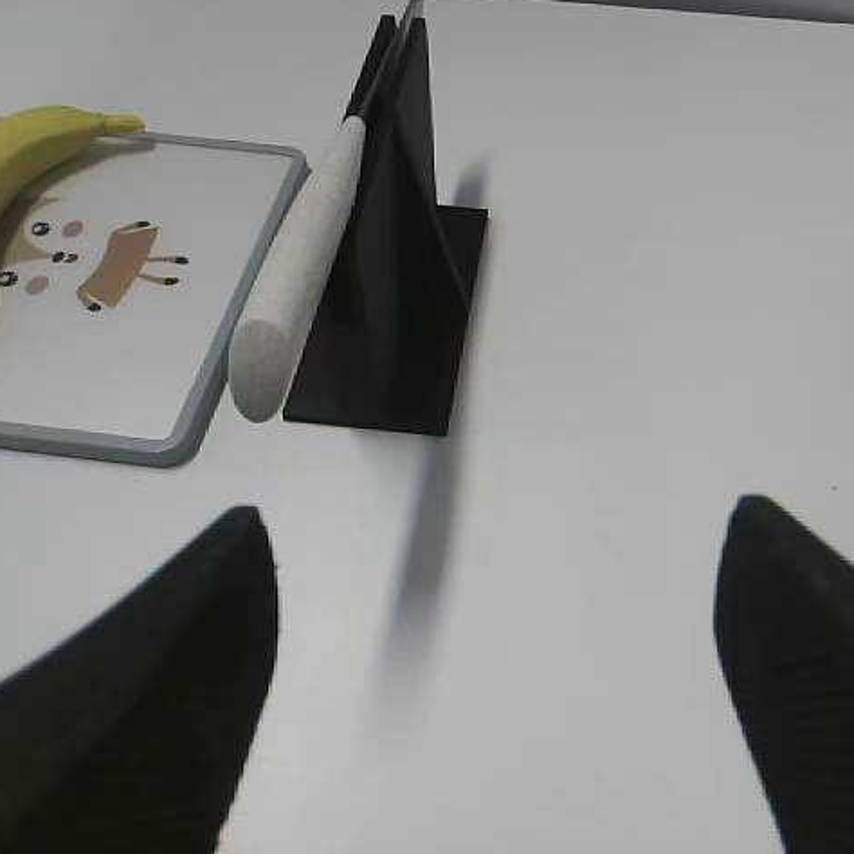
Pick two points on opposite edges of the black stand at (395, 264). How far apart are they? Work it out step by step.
Physical size ≈ 16.8 cm
Edge pixels: (364, 427), (429, 87)
Size in pixels = √((429 − 364)² + (427 − 87)²) = 346 px
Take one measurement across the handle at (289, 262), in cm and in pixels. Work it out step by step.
Physical size ≈ 1.9 cm
Edge pixels: (268, 255), (327, 276)
Size in pixels = √((327 − 268)² + (276 − 255)²) = 63 px
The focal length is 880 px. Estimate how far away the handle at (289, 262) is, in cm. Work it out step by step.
Distance = focal length × physical size / size in pixels = 880 × 1.9 / 63 = 26.5 cm
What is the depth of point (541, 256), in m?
0.481
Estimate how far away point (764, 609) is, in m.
0.104
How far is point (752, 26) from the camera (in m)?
0.619
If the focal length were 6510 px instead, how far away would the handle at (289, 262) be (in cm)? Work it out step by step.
Distance = focal length × physical size / size in pixels = 6510 × 1.9 / 63 = 196.3 cm
